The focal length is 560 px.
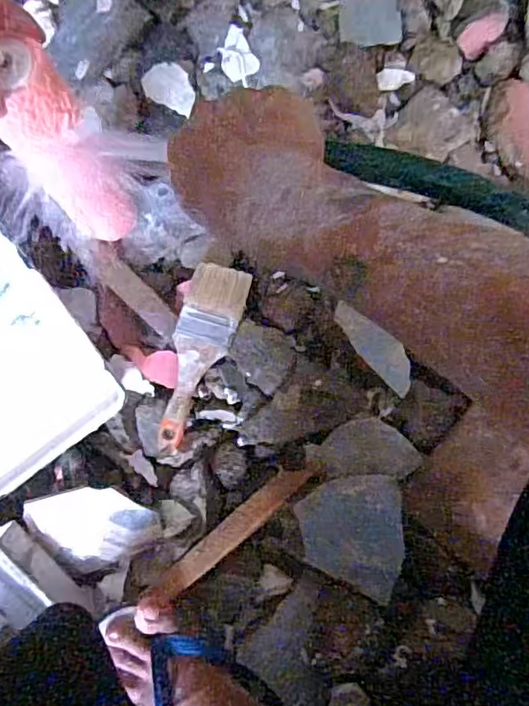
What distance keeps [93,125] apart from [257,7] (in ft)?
1.03

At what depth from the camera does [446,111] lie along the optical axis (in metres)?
0.61

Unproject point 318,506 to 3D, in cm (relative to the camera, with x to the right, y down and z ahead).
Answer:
(5.3, 15.1, 54.5)

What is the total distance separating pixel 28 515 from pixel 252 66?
530mm

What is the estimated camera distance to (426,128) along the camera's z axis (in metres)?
0.62

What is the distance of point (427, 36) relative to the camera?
632 mm

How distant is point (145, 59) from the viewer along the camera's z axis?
651mm

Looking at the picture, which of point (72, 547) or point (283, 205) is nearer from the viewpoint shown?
point (283, 205)

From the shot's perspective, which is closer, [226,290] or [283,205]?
[283,205]

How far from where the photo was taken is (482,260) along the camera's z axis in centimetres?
21.1

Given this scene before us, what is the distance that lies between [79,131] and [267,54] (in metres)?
0.29

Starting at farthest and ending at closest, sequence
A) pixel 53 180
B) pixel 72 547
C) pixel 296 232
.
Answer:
pixel 72 547 → pixel 53 180 → pixel 296 232

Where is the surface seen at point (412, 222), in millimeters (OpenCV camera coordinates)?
(60, -53, 233)

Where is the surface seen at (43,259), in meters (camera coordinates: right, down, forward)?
(-0.224, -0.094, 0.578)

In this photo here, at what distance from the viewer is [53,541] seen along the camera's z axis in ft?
1.84

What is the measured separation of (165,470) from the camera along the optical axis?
0.60 m

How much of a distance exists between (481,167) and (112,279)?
1.356 feet

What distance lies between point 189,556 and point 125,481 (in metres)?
0.11

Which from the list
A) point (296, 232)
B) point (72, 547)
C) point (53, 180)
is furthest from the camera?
point (72, 547)

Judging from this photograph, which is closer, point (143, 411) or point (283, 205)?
point (283, 205)

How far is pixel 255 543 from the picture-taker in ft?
1.86

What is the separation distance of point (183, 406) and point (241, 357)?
0.08 meters

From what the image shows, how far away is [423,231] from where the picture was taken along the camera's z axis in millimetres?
228
